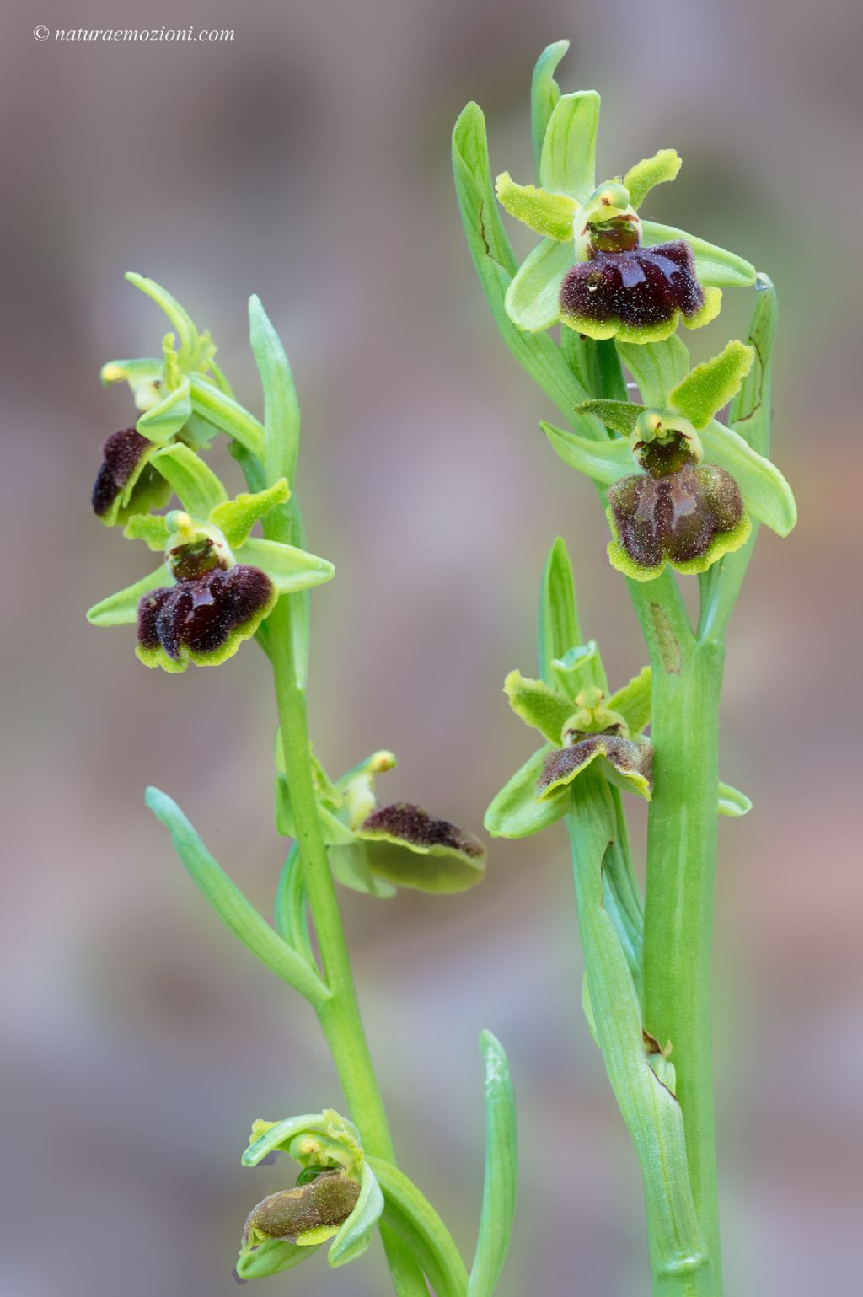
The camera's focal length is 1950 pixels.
Please work out how wide the thick green stem near (685, 895) is. Answer in a sentence.
Answer: The thick green stem near (685, 895) is approximately 5mm in width.
What is the longest dimension of the pointed green leaf near (502, 262)? Answer in a sentence.
Answer: Measured end to end, the pointed green leaf near (502, 262) is approximately 28mm.
What's the camera's distance to the pointed green leaf near (502, 262)? Answer in a sentence.
Answer: From the viewpoint of this photo, the pointed green leaf near (502, 262) is 163mm away.
Estimate the physical length of the green leaf sheath near (237, 903) from the picture. Answer in a sentence.
Answer: In real life, the green leaf sheath near (237, 903) is about 24mm long.
